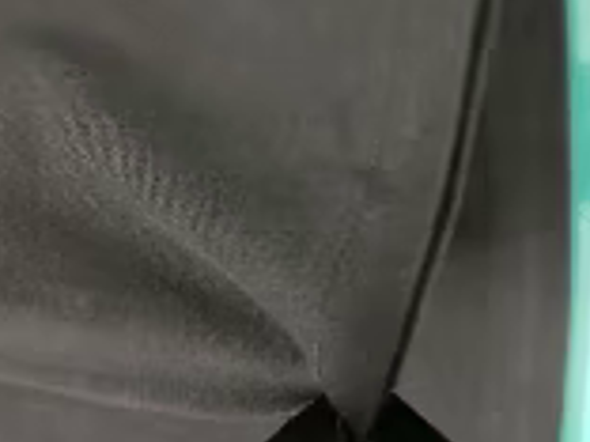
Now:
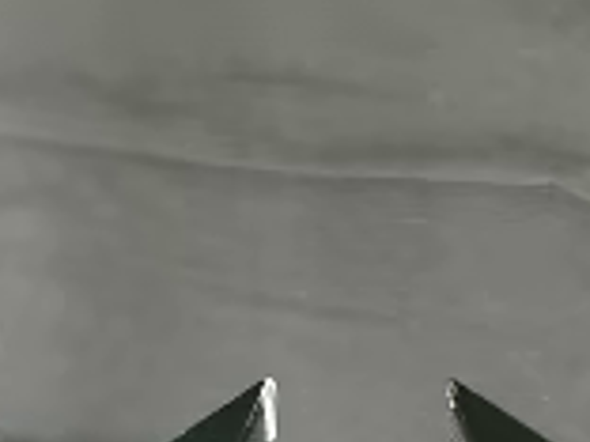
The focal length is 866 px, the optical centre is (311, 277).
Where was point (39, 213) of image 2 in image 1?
out of view
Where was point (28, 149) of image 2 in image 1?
out of view
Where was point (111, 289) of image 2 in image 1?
out of view
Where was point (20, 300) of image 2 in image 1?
out of view
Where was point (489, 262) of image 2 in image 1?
out of view
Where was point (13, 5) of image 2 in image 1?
out of view
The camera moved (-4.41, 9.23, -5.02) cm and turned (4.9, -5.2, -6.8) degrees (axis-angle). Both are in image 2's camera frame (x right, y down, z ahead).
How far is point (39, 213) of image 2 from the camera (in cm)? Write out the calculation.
Same point in image 1: out of view, so can't triangulate
Depth ~ 40.2 cm
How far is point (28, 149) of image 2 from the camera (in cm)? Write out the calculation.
Same point in image 1: out of view, so can't triangulate
Depth ~ 39.4 cm
